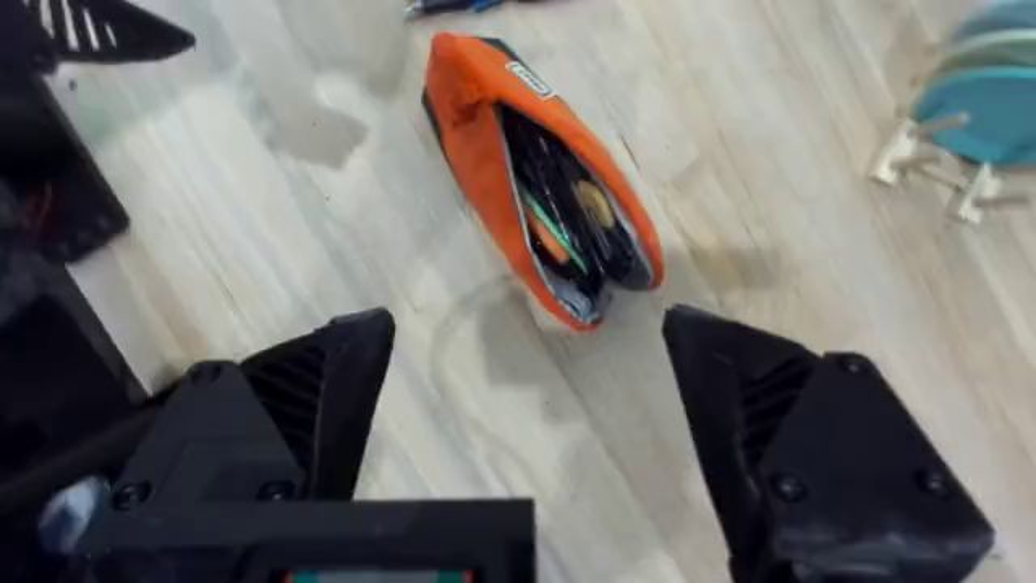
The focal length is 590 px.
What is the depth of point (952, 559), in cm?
9.6
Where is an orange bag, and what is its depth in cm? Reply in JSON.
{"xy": [483, 89], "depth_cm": 36.6}
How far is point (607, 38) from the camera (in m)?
0.45
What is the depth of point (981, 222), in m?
0.45
